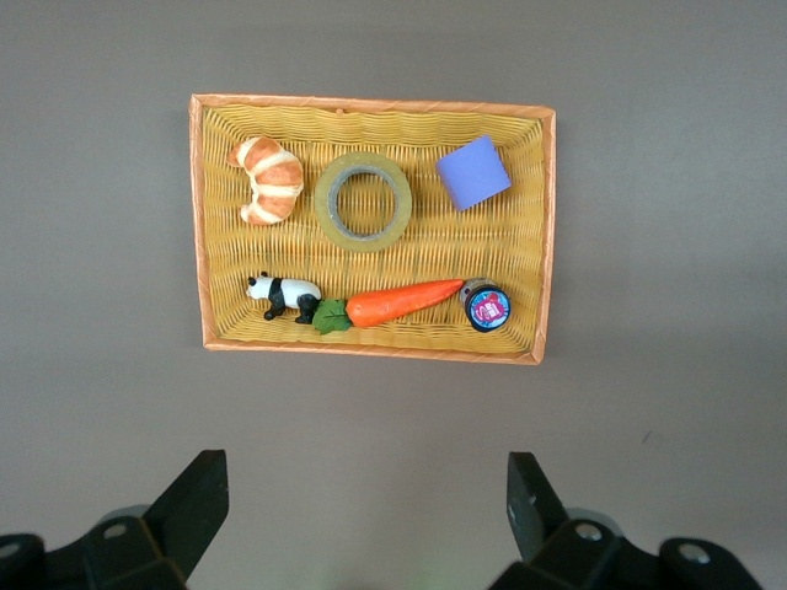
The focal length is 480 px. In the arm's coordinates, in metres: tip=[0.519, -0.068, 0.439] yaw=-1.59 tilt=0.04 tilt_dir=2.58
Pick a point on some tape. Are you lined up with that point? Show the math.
Tape: at (357, 162)
Where the gripper would land: (396, 309)
Error right in the image: about -0.040 m
Error up in the image: about 0.170 m
Image right, in the arm's axes = (cos(yaw), sin(yaw)) = (cos(-1.59), sin(-1.59)) = (-0.019, -1.000)
Image up, in the arm's axes = (-sin(yaw), cos(yaw)) = (1.000, -0.019)
Move = error right * image right + error up * image up = -0.040 * (-0.019, -1.000) + 0.170 * (1.000, -0.019) = (0.171, 0.037) m
New position = tip + move = (0.519, -0.068) + (0.171, 0.037) = (0.690, -0.031) m
Length of the move = sqrt(0.171^2 + 0.037^2) = 0.175 m
Lined up (within 0.02 m)? 0.175 >= 0.02, so no
